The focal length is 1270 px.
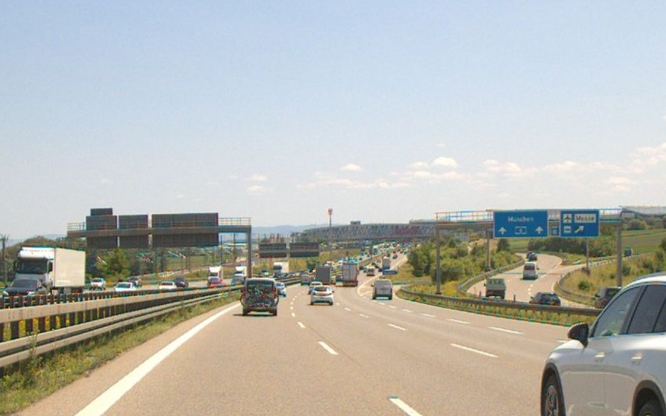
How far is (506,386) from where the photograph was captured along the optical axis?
2084 cm

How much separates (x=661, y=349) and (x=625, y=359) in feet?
2.25

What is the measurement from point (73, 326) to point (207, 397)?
32.0 feet

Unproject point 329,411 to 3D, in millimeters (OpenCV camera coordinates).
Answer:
(-48, 2430, 15879)

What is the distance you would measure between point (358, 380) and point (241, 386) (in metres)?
2.52

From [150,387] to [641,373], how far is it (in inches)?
415

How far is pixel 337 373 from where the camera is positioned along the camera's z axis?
23026 millimetres

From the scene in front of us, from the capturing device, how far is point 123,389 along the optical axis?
737 inches

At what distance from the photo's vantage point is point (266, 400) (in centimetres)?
1739

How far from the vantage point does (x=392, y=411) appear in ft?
52.5

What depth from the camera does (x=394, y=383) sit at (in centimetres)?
2066

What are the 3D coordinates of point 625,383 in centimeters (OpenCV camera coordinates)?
(230, 132, 1014)

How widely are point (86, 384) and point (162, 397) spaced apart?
250cm

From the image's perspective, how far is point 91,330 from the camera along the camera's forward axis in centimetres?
2649

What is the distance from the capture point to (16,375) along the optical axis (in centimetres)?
1947

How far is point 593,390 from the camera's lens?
1090cm

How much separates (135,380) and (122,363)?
481 centimetres

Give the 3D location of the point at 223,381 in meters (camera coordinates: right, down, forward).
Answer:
(-1.80, 2.72, 20.81)
